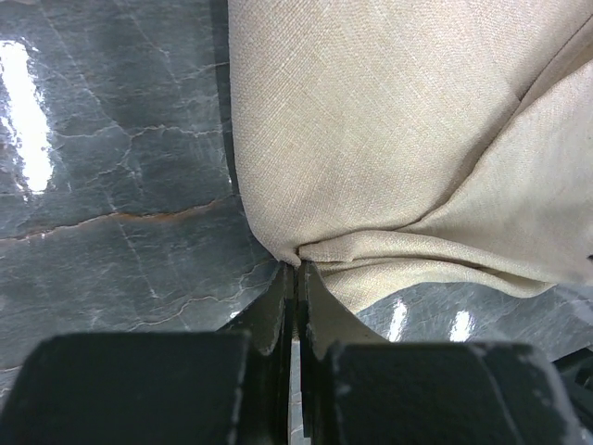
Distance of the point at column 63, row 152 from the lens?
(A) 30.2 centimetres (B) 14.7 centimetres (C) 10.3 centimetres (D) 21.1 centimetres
C
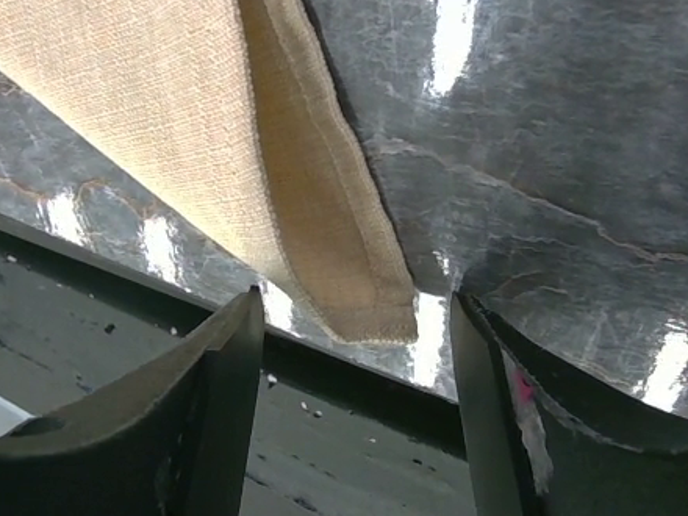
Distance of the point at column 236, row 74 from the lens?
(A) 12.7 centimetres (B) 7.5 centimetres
A
